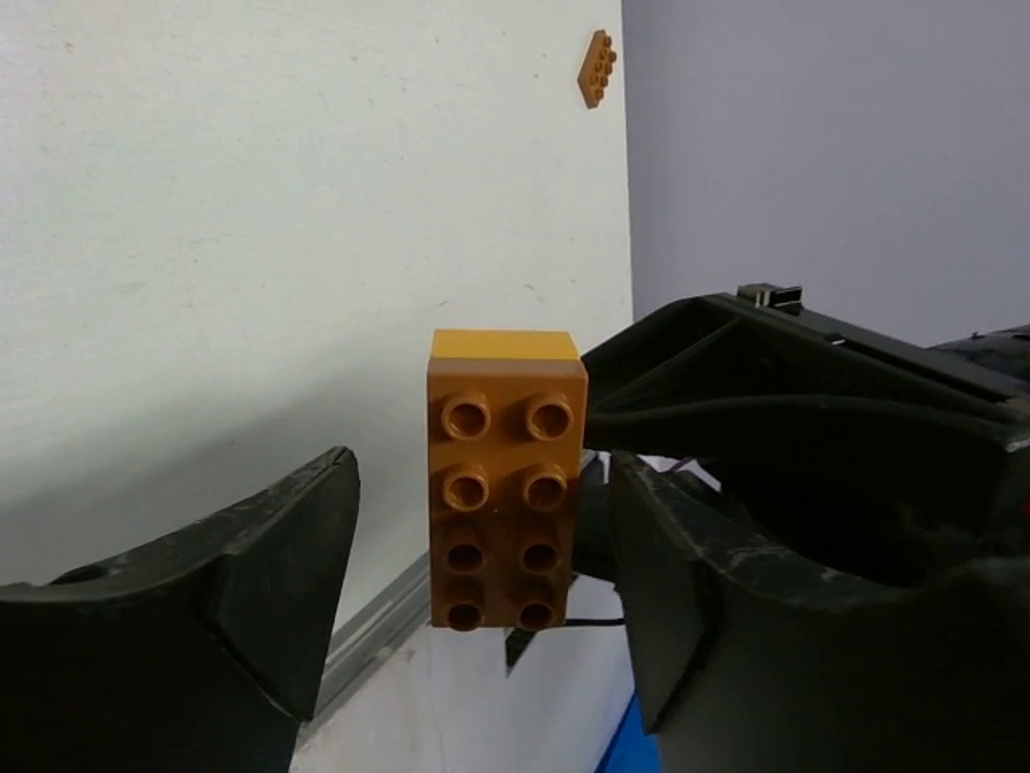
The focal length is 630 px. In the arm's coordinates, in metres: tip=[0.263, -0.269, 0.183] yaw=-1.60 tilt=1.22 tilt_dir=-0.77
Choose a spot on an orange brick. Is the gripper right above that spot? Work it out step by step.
Orange brick: at (502, 485)
Where the gripper would land: (89, 411)
Gap right in the picture ≈ -0.013 m (as if seen from straight overhead; perspective puts the point's pixel right of the landing spot)
Gap up in the picture ≈ 0.000 m
Picture right, in the arm's axes = (cos(yaw), sin(yaw)) = (cos(-1.60), sin(-1.60)) = (-0.029, -1.000)
Picture up, in the arm's axes = (-sin(yaw), cos(yaw)) = (1.000, -0.029)
Move = gap right * picture right + gap up * picture up = -0.013 * (-0.029, -1.000) + 0.000 * (1.000, -0.029) = (0.000, 0.013) m
New position = tip + move = (0.263, -0.269) + (0.000, 0.013) = (0.263, -0.256) m
Length of the move = sqrt(0.000^2 + 0.013^2) = 0.013 m
Lined up (within 0.02 m)? 0.013 < 0.02, so yes
